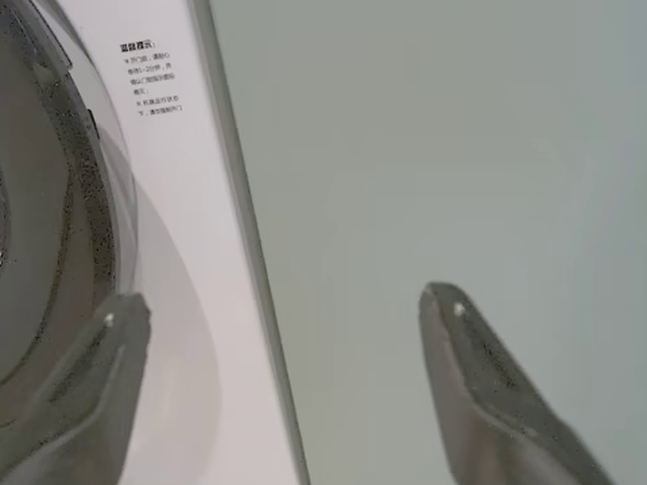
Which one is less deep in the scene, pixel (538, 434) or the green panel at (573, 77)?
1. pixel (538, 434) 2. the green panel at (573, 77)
1
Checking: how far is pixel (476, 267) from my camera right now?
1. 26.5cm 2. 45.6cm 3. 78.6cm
2
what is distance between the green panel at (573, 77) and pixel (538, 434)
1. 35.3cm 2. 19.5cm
1
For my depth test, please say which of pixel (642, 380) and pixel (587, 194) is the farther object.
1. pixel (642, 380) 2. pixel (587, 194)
1
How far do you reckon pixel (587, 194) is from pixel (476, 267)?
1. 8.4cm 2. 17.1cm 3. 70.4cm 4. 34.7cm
1
